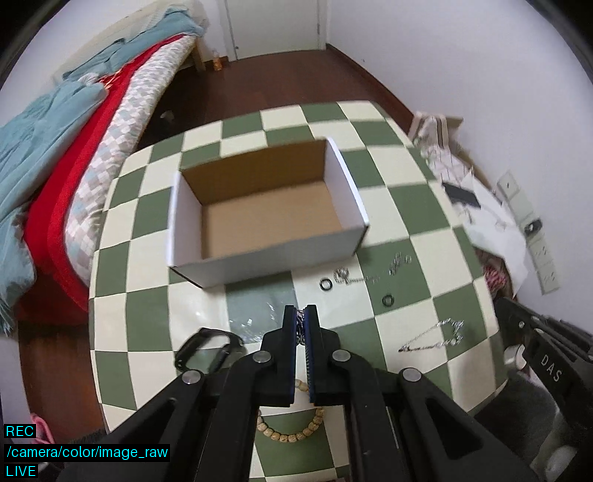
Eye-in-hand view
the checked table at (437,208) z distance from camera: 269 mm
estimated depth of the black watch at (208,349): 209 mm
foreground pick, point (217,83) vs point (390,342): Point (390,342)
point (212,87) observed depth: 1235 mm
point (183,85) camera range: 1322 mm
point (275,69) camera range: 1299 mm
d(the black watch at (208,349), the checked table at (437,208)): 336 mm
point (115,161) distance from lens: 366 mm
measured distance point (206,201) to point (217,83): 1611 mm
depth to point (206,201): 271 mm
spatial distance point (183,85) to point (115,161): 1594 mm
